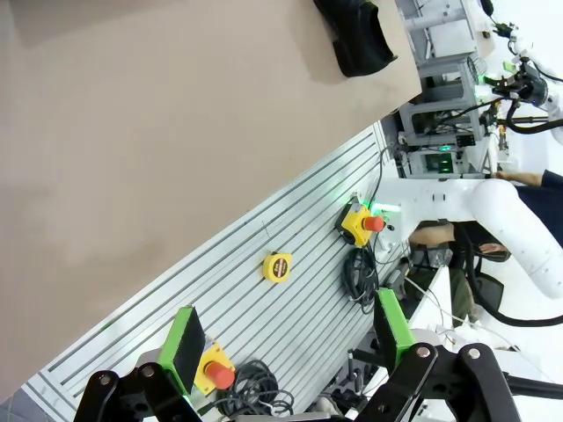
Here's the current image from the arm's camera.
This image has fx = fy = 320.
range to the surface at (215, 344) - 50.4 centimetres
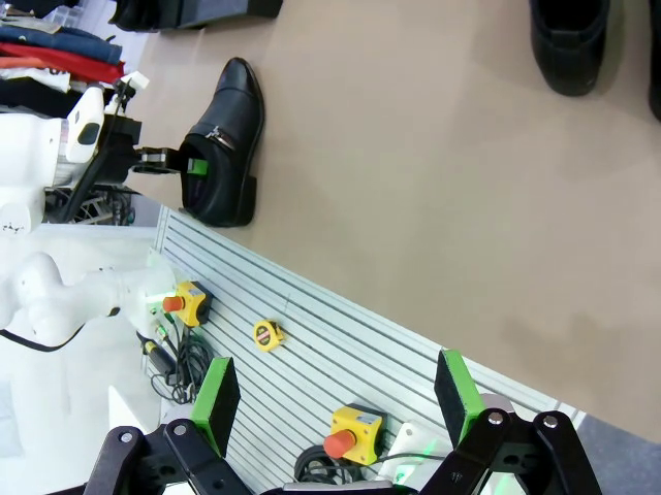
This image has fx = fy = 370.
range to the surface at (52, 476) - 158.3 centimetres
